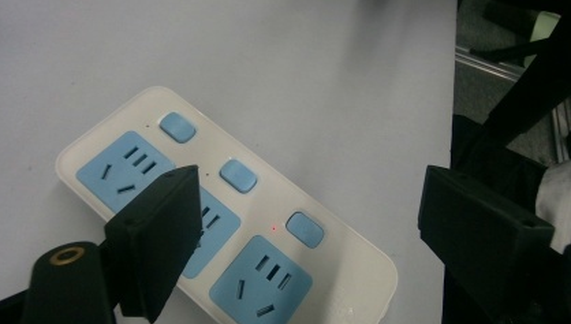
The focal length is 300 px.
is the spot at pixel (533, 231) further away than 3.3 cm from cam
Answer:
Yes.
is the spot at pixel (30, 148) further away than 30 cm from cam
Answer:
No.
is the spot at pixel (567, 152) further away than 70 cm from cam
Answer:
Yes.
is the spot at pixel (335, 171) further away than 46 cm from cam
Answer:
No.
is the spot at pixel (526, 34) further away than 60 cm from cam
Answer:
Yes.
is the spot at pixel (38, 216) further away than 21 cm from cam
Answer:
No.
